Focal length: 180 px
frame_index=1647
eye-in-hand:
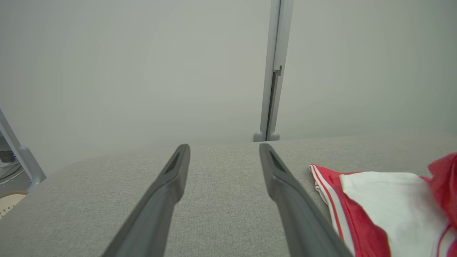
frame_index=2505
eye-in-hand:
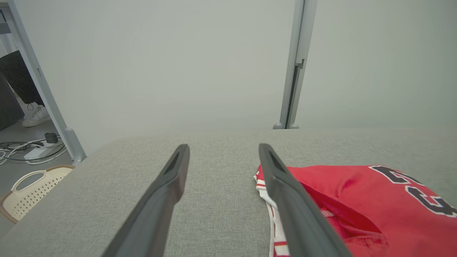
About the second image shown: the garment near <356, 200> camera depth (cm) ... 17.8
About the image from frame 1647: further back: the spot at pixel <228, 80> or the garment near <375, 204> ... spot at pixel <228, 80>
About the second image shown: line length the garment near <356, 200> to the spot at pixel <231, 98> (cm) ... 59.2
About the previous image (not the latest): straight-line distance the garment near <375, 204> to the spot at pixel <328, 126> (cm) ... 63.0
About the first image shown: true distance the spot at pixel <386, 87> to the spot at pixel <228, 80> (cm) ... 64.0
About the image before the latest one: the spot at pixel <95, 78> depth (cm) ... 57.1
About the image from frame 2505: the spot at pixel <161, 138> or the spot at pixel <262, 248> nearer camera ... spot at pixel <262, 248>
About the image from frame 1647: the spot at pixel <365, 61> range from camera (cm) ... 62.4
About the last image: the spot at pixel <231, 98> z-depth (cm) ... 71.3
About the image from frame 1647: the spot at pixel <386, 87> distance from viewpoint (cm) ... 68.1
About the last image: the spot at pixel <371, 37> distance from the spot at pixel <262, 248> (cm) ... 77.0
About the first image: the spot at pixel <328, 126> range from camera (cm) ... 74.5
